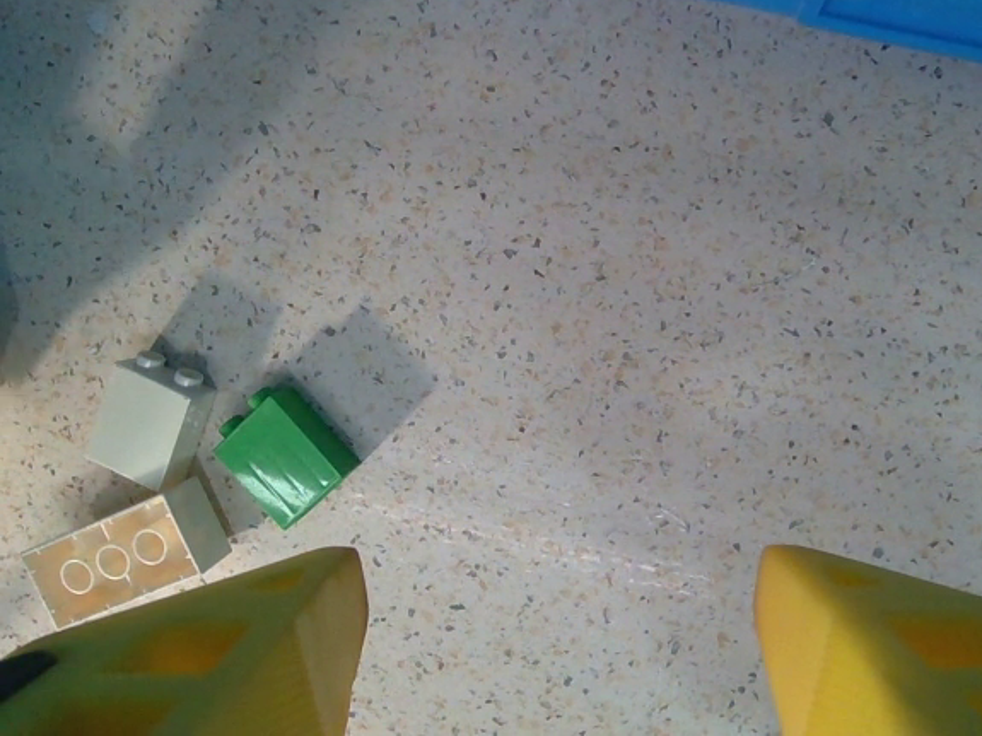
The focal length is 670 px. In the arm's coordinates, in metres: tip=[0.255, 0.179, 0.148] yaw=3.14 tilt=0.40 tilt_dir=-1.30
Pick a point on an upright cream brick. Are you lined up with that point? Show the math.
Upright cream brick: at (154, 420)
Where the gripper would land: (602, 403)
Gap right in the image ≈ -0.157 m
Gap up in the image ≈ -0.005 m
Image right, in the arm's axes = (cos(yaw), sin(yaw)) = (cos(3.14), sin(3.14)) = (-1.000, 0.002)
Image up, in the arm's axes = (-sin(yaw), cos(yaw)) = (-0.002, -1.000)
Move = gap right * image right + gap up * image up = -0.157 * (-1.000, 0.002) + (-0.005) * (-0.002, -1.000) = (0.157, 0.005) m
Target = tip + move = (0.255, 0.179) + (0.157, 0.005) = (0.412, 0.184) m
Length of the move = sqrt(0.157^2 + 0.005^2) = 0.157 m
Lined up (within 0.02 m)? 0.157 >= 0.02, so no
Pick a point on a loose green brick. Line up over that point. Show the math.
Loose green brick: at (287, 455)
Where the gripper would land: (602, 403)
Gap right in the image ≈ -0.107 m
Gap up in the image ≈ -0.016 m
Image right, in the arm's axes = (cos(yaw), sin(yaw)) = (cos(3.14), sin(3.14)) = (-1.000, 0.002)
Image up, in the arm's axes = (-sin(yaw), cos(yaw)) = (-0.002, -1.000)
Move = gap right * image right + gap up * image up = -0.107 * (-1.000, 0.002) + (-0.016) * (-0.002, -1.000) = (0.107, 0.016) m
Target = tip + move = (0.255, 0.179) + (0.107, 0.016) = (0.362, 0.195) m
Length of the move = sqrt(0.107^2 + 0.016^2) = 0.108 m
Lined up already (within 0.02 m)? 0.108 >= 0.02, so no
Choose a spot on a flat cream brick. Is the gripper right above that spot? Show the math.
Flat cream brick: at (122, 552)
Where the gripper would land: (602, 403)
Gap right in the image ≈ -0.169 m
Gap up in the image ≈ -0.051 m
Image right, in the arm's axes = (cos(yaw), sin(yaw)) = (cos(3.14), sin(3.14)) = (-1.000, 0.002)
Image up, in the arm's axes = (-sin(yaw), cos(yaw)) = (-0.002, -1.000)
Move = gap right * image right + gap up * image up = -0.169 * (-1.000, 0.002) + (-0.051) * (-0.002, -1.000) = (0.169, 0.051) m
Target = tip + move = (0.255, 0.179) + (0.169, 0.051) = (0.424, 0.230) m
Length of the move = sqrt(0.169^2 + 0.051^2) = 0.177 m
Lined up (within 0.02 m)? 0.177 >= 0.02, so no
